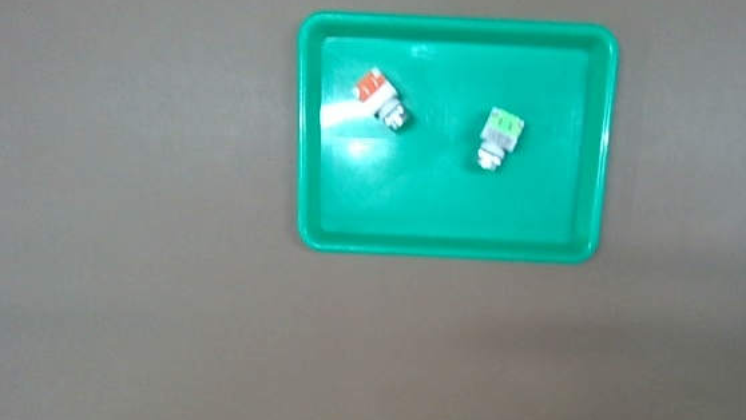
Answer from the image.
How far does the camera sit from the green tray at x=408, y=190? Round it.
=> Around 59 centimetres.
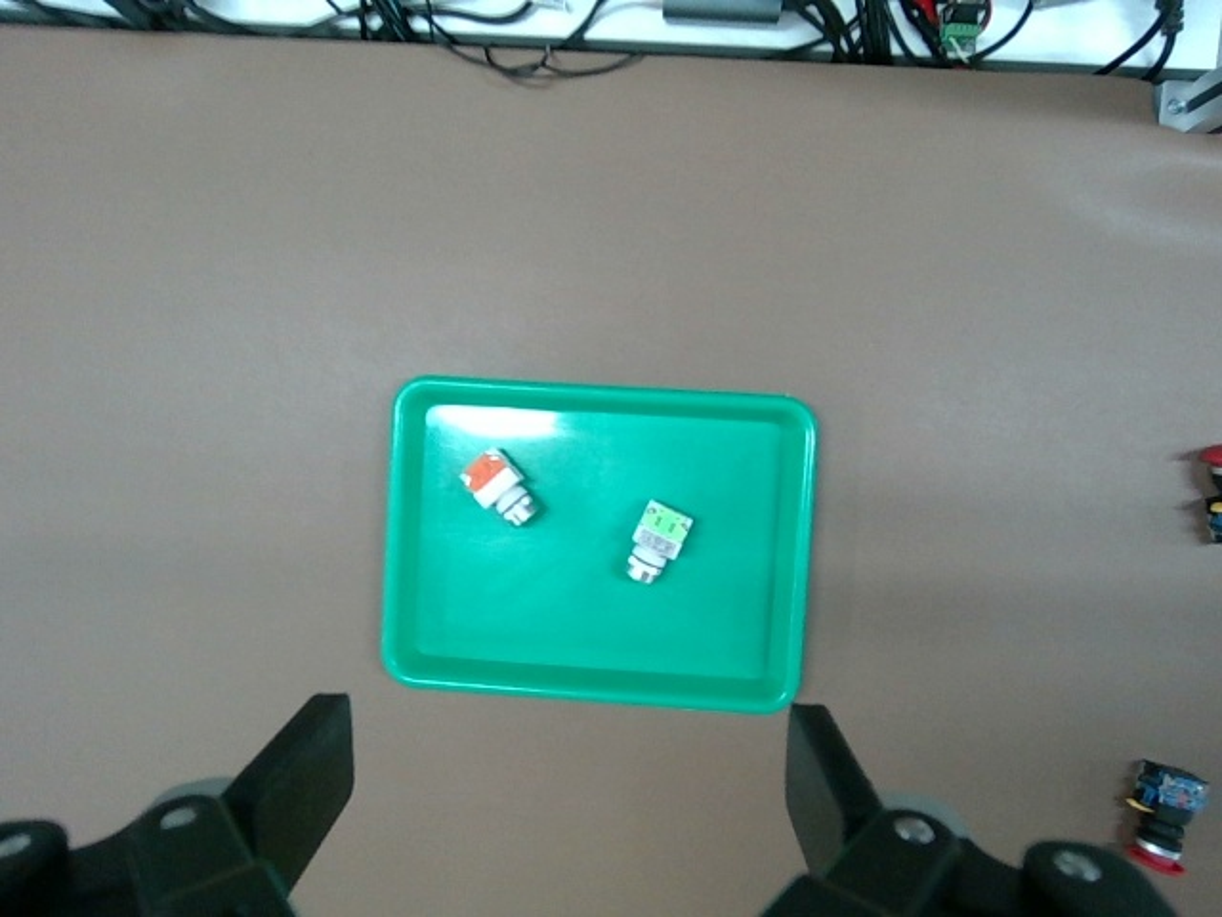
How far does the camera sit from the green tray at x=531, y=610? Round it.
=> Around 62 centimetres.
